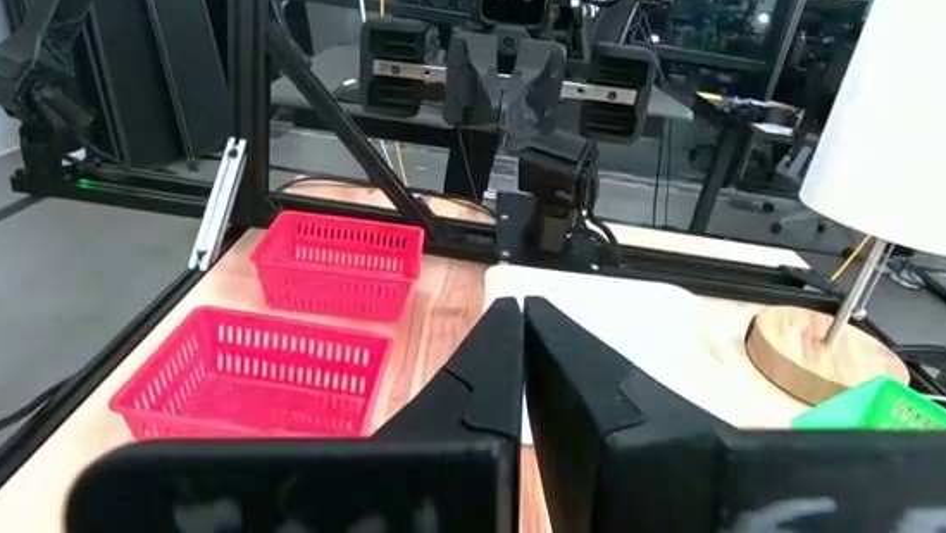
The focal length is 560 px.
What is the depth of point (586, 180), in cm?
64.5
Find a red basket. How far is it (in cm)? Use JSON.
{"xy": [248, 376], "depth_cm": 44.1}
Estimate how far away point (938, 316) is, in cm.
285.9
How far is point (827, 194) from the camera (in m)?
0.50
